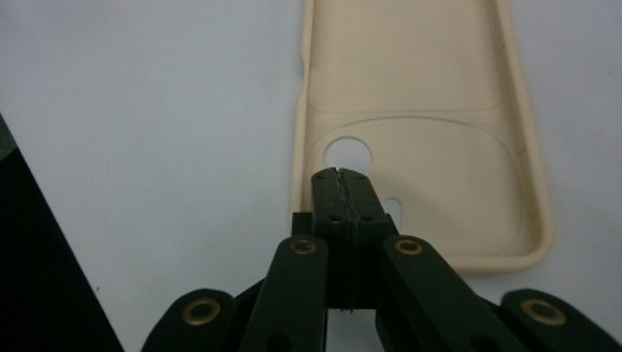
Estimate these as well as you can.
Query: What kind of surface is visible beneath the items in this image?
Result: The items are over a plain, smooth white surface.
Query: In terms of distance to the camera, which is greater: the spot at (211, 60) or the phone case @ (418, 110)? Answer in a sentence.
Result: Between the spot at (211, 60) and the phone case @ (418, 110), the object deeper in the scene is the spot at (211, 60).
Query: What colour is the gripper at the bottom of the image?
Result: The gripper is black, with brass-coloured rings at its joints.
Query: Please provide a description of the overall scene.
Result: A cream-coloured phone case with its hollow inner side facing up rests on a plain white surface. A black gripper with brass-coloured joints extends from the bottom of the view, with its jaws over the lower part of the case. A dark area is visible at the lower left.
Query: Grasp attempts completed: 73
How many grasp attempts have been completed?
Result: A total of 73 grasp attempts have been completed.
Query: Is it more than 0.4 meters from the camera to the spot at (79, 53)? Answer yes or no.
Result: No.
